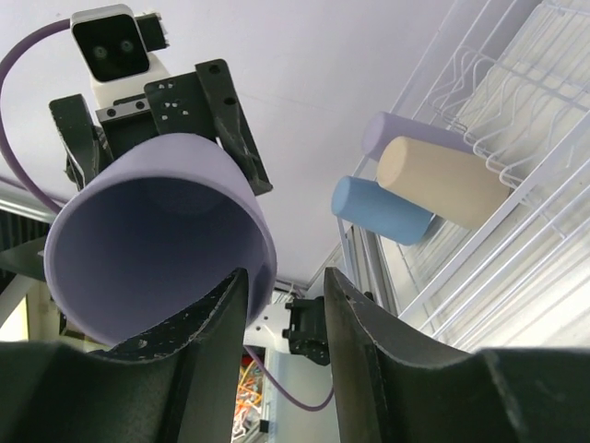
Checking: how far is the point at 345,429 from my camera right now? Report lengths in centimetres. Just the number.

9.3

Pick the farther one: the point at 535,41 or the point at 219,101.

point at 535,41

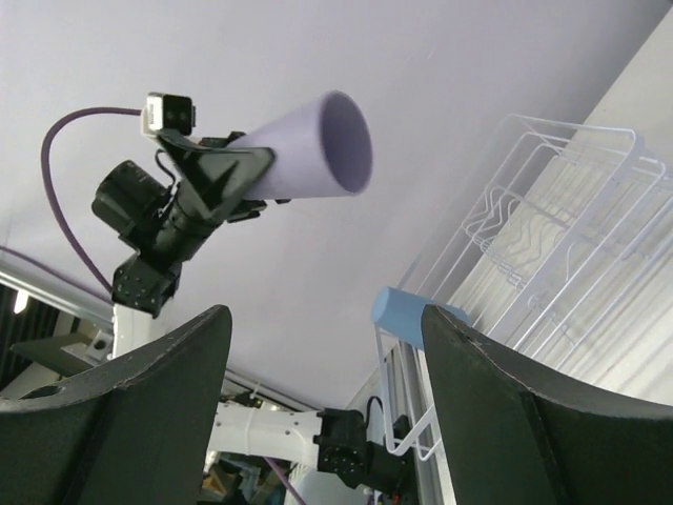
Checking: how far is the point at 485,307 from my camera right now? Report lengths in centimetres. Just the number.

64.3

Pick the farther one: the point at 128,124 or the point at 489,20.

point at 128,124

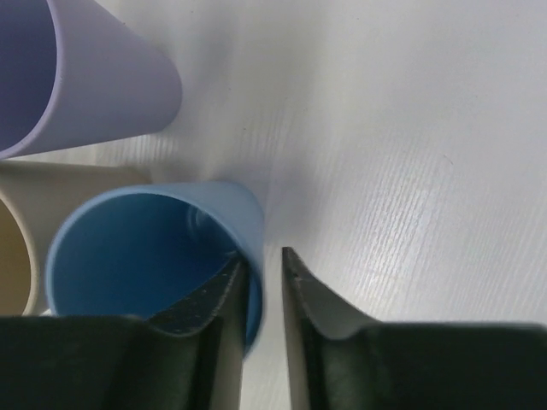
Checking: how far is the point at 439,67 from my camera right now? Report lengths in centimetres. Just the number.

21.0

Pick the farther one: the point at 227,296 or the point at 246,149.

point at 246,149

